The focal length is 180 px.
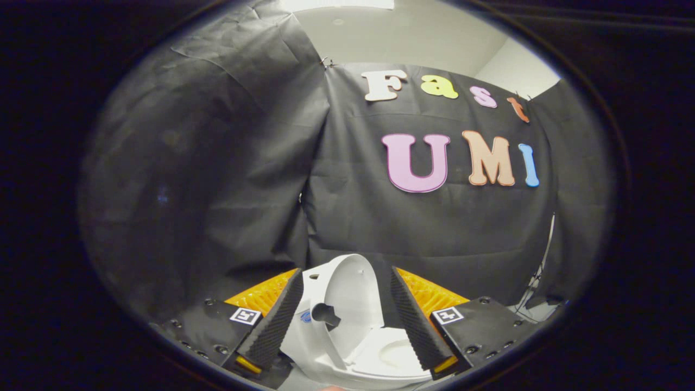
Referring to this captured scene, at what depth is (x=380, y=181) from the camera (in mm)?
758

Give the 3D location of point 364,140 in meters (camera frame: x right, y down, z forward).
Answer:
(0.061, -0.332, 0.787)

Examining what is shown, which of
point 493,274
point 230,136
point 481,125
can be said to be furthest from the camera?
point 481,125

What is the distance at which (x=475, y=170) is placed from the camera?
0.68 meters

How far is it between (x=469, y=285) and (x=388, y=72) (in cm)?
143.1

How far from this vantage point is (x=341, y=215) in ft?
2.50

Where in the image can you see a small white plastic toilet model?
[347, 326]

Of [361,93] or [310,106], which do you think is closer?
[310,106]

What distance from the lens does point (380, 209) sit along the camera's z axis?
74.7cm

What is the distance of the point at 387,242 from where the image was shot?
0.72 m

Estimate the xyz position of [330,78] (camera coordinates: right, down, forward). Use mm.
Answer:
(-134, -904, 858)

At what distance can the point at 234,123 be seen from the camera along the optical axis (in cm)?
38.9

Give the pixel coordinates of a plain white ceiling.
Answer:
(391,37)

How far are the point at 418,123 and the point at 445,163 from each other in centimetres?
26.4

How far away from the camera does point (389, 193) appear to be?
0.75 m

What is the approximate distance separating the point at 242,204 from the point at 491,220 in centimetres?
99.9

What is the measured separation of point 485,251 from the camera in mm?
638

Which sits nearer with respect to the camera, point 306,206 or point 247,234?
point 247,234

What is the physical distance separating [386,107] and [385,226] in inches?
26.66
